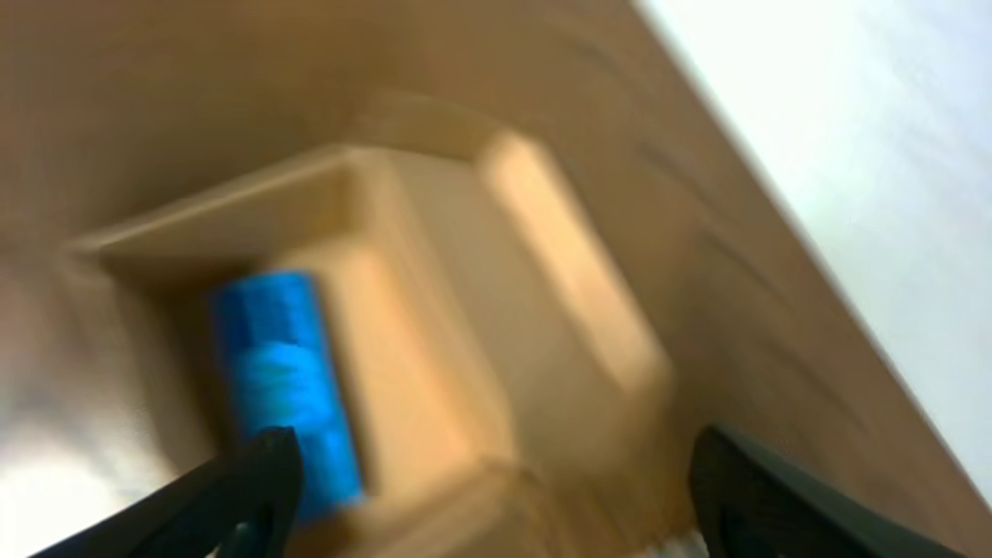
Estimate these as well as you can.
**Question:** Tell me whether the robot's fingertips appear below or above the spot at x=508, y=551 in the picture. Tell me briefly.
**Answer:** The robot's fingertips appear above the spot at x=508, y=551 in the picture.

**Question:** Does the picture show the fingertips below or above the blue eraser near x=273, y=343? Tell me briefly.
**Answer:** In the picture, the fingertips are below the blue eraser near x=273, y=343.

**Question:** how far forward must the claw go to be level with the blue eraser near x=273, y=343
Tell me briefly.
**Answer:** Around 0.181 m forward.

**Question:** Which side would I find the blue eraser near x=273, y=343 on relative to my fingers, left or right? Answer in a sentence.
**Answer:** That's left.

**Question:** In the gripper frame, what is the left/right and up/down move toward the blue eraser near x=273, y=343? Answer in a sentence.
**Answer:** Shift 0.130 m left and 0.088 m down.

